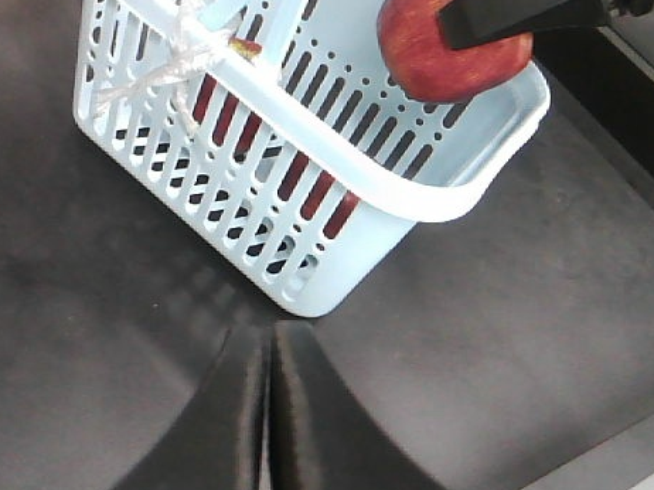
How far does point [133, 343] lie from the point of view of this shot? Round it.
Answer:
39 cm
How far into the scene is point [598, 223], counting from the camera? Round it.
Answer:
65 cm
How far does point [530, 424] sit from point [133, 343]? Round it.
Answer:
26 cm
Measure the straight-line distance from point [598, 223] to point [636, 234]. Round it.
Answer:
4 cm
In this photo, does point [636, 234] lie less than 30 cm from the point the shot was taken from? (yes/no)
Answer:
No
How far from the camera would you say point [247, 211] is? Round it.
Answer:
44 cm
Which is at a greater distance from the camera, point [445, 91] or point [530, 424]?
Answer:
Point [530, 424]
